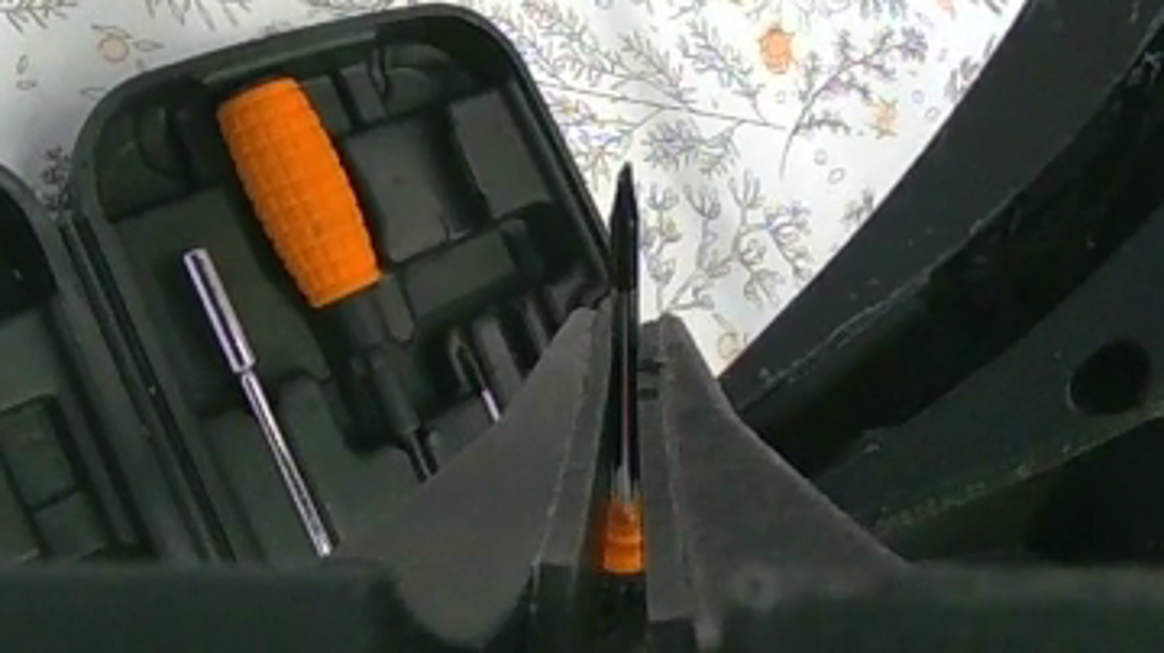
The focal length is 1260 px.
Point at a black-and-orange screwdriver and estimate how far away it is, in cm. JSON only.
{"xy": [279, 150], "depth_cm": 33.9}
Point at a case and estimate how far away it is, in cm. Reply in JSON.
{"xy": [43, 396], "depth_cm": 29.1}
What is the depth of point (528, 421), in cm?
10.7
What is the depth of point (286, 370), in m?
0.338
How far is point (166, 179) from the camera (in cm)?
33.7
